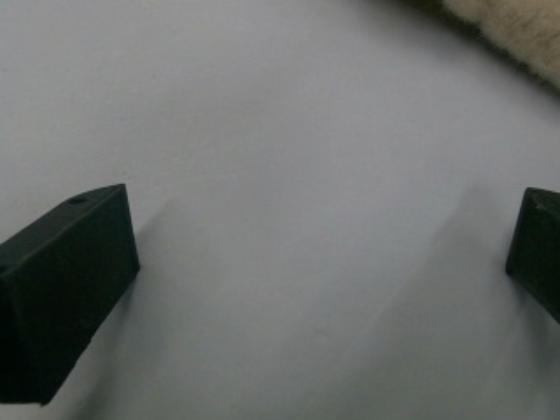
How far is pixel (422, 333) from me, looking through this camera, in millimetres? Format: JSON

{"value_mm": 87}

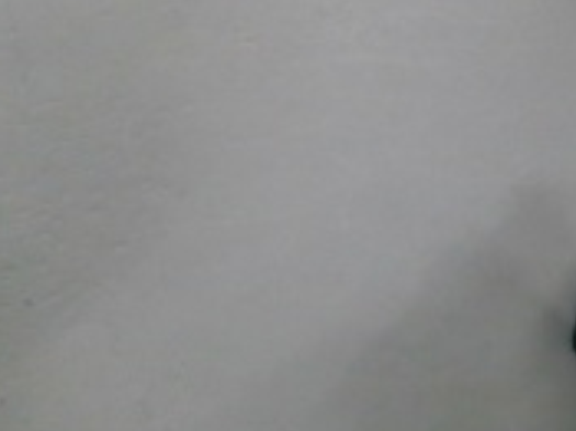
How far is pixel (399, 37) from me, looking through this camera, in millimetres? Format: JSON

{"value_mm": 119}

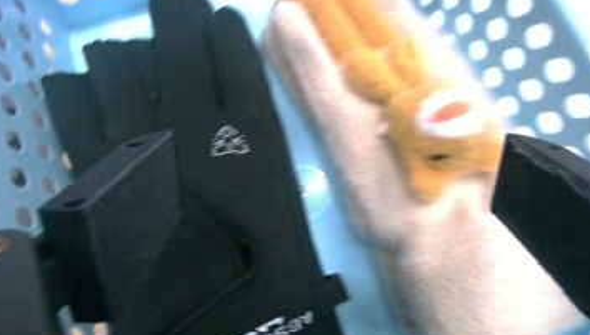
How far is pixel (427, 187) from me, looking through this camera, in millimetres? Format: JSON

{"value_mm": 150}

